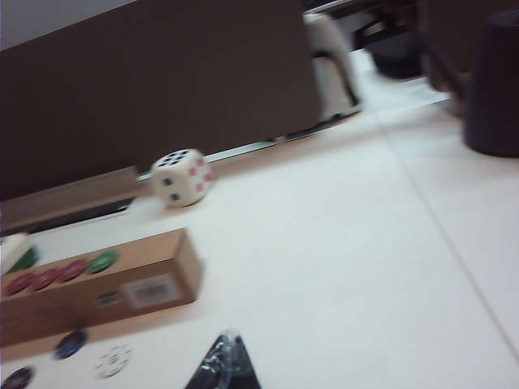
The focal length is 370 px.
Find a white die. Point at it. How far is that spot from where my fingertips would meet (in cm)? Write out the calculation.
Where the fingertips would meet: pixel (229, 336), depth ~ 9.6 cm
White die: pixel (181, 178), depth ~ 64.2 cm
Forward = object depth - fingertip depth = 64.2 - 9.6 = 54.6 cm
Right of the fingertips ~ -13.6 cm
Down from the fingertips ~ -6.3 cm
Distance = sqrt(forward**2 + right**2 + down**2) = sqrt(54.6**2 + (-13.6)**2 + (-6.3)**2) = 56.6 cm
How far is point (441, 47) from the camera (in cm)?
64.7
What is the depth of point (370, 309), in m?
0.356
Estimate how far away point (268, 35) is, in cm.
68.0
